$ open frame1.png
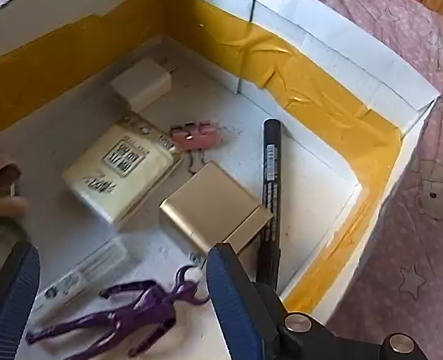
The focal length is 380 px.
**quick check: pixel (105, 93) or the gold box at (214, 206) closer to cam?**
The gold box at (214, 206) is nearer.

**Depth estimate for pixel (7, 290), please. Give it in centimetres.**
Approximately 8.1 cm.

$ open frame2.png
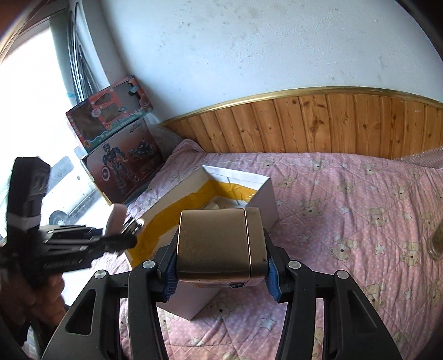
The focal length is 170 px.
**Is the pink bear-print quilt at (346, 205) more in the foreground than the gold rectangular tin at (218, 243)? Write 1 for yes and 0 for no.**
0

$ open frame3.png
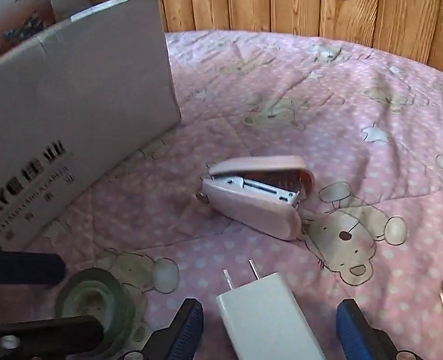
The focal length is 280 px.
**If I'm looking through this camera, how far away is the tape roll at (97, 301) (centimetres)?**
Estimated at 12.4 cm.

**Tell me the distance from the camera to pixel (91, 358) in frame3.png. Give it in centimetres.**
About 10.6 cm from the camera.

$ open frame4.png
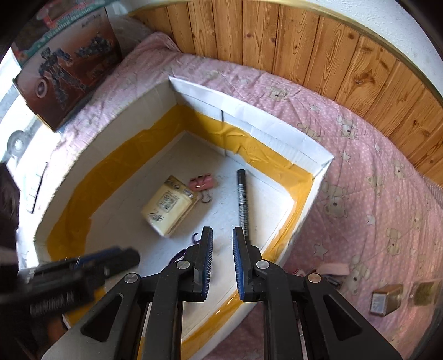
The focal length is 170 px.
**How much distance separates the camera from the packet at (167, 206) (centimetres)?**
The depth is 21.7 cm.

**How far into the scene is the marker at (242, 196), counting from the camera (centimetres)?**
Close to 23.2 cm.

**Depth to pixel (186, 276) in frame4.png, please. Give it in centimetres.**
Estimated at 7.4 cm.

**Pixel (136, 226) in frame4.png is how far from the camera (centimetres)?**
Approximately 23.5 cm.

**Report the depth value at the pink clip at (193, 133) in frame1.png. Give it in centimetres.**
The camera is 28.2 cm from the pink clip at (193, 133) in frame1.png.

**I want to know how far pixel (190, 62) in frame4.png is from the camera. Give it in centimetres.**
Around 41.7 cm.

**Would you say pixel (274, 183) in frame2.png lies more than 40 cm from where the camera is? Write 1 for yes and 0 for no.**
1

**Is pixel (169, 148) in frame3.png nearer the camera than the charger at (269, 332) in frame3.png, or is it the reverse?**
Going with the charger at (269, 332) in frame3.png.

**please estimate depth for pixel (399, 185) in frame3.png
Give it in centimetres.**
Approximately 15.4 cm.

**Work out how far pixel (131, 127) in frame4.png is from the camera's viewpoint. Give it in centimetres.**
Somewhere near 19.1 cm.

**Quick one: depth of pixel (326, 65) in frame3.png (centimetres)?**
Roughly 30.9 cm from the viewpoint.

